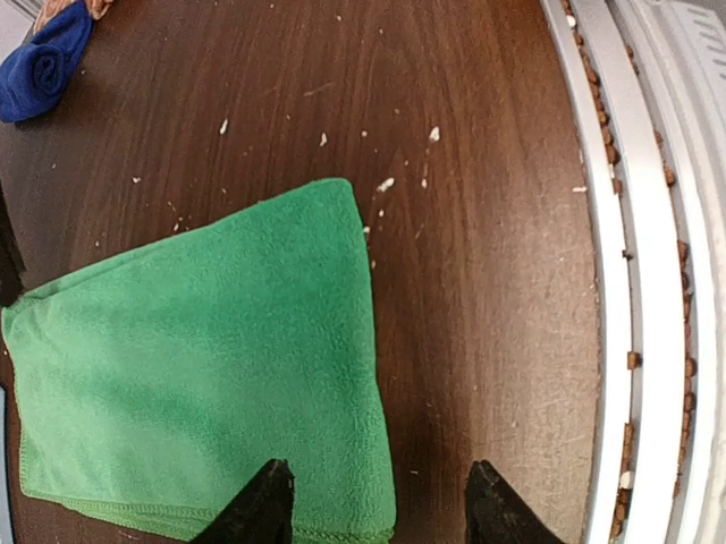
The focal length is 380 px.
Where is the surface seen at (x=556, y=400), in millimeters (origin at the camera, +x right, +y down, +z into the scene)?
(72, 46, 134)

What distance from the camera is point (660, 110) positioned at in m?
0.139

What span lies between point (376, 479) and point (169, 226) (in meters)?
0.164

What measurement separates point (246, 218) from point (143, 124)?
5.24 inches

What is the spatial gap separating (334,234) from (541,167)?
0.310 feet

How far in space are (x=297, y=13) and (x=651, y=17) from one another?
22.0cm

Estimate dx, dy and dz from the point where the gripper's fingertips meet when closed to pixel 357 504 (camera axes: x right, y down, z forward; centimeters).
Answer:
(-0.7, 3.2, 3.7)

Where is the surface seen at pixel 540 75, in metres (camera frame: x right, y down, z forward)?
(0.083, -0.103, 0.157)

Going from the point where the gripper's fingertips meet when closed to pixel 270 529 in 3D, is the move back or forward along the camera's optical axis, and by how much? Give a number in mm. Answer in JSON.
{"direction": "back", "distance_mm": 23}

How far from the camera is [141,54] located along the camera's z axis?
230 mm

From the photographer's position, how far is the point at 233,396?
15.1 centimetres

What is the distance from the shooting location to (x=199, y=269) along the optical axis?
16.9cm

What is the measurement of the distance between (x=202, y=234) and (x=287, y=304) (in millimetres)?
61

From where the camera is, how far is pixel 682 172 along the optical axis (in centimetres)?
13.3

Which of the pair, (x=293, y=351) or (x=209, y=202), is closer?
(x=293, y=351)

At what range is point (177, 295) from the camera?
6.66 inches

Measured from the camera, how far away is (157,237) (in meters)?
0.188

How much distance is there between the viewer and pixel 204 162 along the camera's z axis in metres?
0.189

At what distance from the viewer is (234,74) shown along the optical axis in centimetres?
19.8

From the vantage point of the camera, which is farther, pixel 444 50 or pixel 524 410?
pixel 444 50

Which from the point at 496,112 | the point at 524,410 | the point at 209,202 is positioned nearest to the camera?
the point at 524,410

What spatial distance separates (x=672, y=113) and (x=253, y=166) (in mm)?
217

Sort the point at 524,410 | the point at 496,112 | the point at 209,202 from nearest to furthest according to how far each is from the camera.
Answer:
the point at 524,410
the point at 496,112
the point at 209,202

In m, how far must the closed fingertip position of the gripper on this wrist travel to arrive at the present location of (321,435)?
0.051

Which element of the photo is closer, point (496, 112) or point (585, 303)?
point (585, 303)

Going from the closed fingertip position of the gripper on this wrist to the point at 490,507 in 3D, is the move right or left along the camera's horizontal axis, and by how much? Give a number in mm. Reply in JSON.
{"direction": "right", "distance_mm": 24}

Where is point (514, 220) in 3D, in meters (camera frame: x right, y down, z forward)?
(0.059, -0.026, 0.149)
